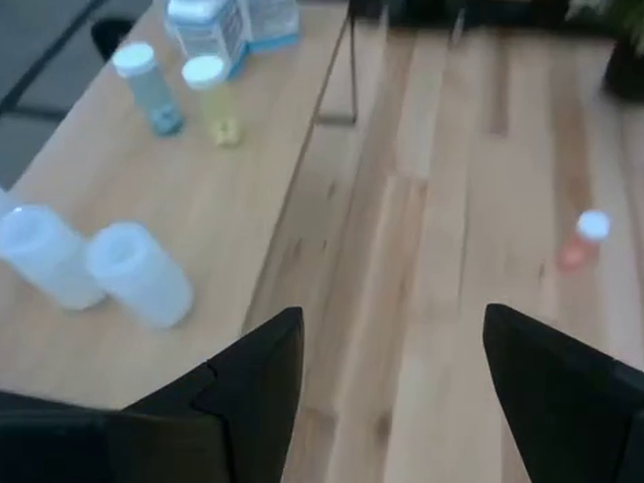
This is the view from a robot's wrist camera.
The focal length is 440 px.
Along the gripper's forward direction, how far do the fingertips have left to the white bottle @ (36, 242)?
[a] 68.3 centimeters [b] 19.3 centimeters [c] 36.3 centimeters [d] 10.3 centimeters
d
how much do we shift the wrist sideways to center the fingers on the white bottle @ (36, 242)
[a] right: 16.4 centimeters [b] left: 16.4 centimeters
b
